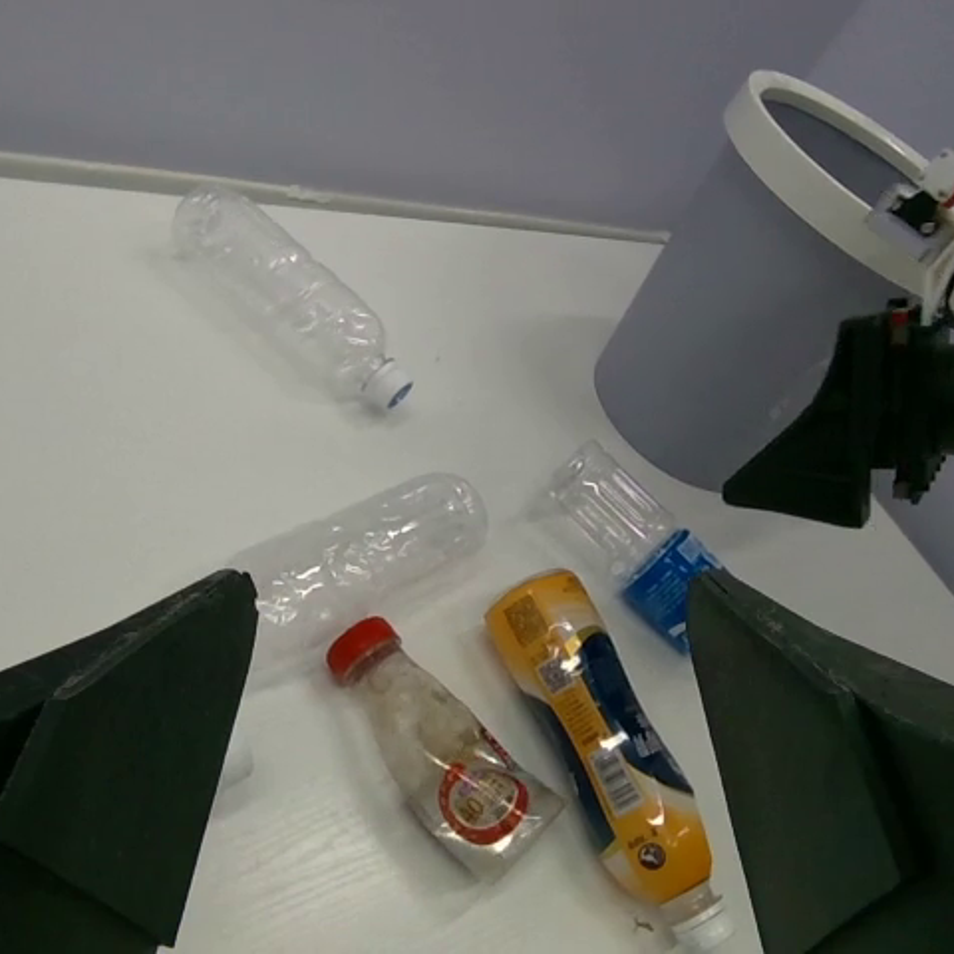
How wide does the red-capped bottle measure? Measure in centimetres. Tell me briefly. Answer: About 5.3 cm across.
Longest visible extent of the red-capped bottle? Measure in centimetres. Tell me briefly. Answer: Estimated 14.4 cm.
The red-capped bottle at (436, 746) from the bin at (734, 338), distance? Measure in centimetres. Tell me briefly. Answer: Best guess: 37.7 cm.
